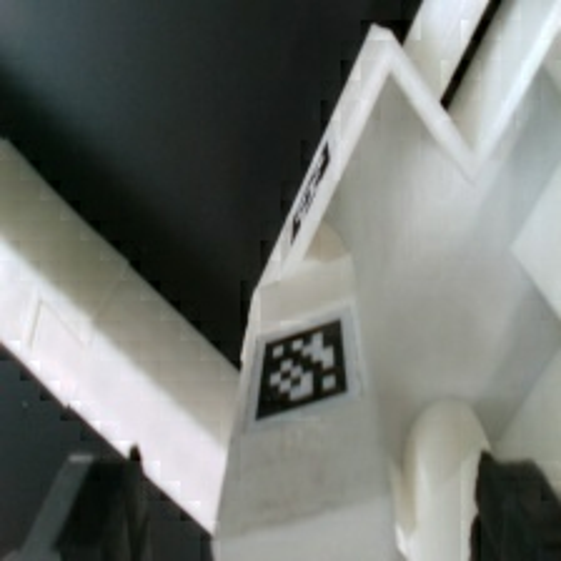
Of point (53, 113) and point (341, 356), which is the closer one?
point (341, 356)

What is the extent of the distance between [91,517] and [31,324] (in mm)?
75

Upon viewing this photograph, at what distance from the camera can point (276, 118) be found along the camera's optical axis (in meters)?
0.140

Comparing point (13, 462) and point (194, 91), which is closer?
point (194, 91)

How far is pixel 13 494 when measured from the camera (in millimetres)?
180

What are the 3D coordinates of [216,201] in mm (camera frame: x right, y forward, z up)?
(-25, 147, 16)

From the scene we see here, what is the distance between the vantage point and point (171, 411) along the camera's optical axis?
13.2 cm

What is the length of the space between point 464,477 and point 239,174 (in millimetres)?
98

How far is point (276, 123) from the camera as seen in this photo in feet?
0.461

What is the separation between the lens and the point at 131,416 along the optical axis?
13.2 cm

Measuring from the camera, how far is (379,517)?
0.210 feet

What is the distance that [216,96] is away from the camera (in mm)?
140

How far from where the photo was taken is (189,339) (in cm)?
15.2

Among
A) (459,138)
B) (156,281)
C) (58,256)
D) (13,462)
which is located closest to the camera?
(459,138)

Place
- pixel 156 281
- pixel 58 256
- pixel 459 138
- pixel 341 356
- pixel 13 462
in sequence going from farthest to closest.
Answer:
1. pixel 13 462
2. pixel 156 281
3. pixel 58 256
4. pixel 459 138
5. pixel 341 356

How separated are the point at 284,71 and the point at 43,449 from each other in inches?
5.50

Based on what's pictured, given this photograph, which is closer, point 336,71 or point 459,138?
point 459,138

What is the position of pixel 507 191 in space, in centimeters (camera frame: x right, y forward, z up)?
(7.8, 14.0, 1.7)

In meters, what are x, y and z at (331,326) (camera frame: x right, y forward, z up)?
(0.012, 0.100, -0.007)

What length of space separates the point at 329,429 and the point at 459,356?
0.097 meters

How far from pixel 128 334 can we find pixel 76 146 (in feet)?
0.151

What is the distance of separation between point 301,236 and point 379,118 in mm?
40

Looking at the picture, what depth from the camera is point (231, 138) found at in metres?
0.142
